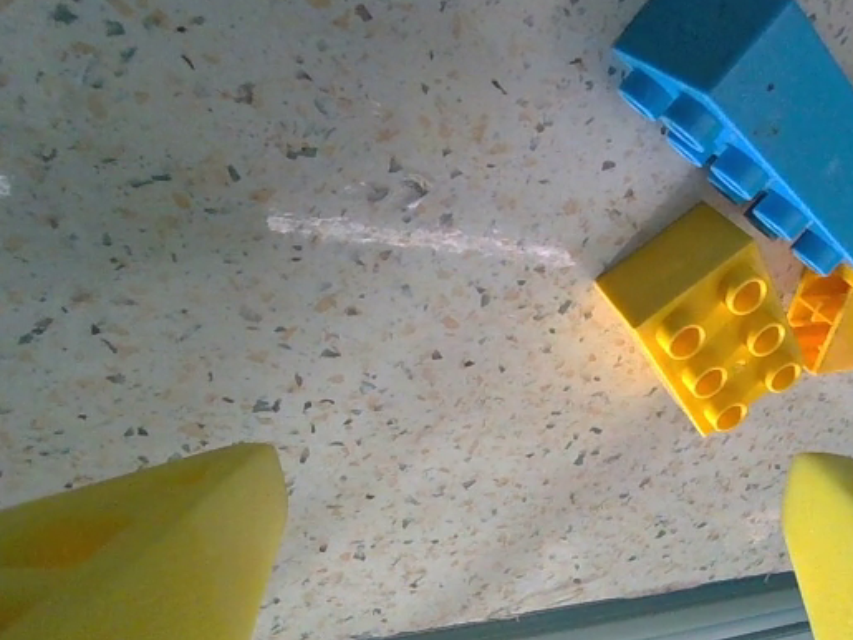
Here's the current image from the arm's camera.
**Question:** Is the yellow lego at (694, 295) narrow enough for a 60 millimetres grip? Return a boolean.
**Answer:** true

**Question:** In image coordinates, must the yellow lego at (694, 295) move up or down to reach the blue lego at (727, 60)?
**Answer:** up

